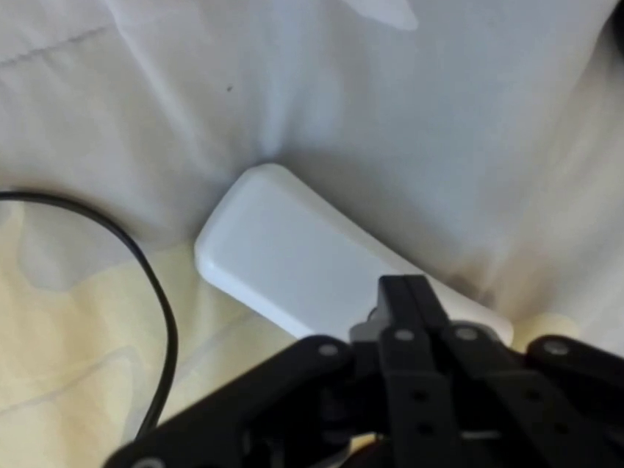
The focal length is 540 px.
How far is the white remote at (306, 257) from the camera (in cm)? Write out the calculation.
Real size ≈ 4.4 cm
Endpoints: (263, 316), (340, 213)
Size in the image = √((340 − 263)² + (316 − 213)²) = 129 px
Distance from the camera = focal length × real size / size in the image = 540 × 4.4 / 129 = 18.4 cm
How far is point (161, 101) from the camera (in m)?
0.174
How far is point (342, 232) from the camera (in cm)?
18.5
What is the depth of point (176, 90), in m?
0.174
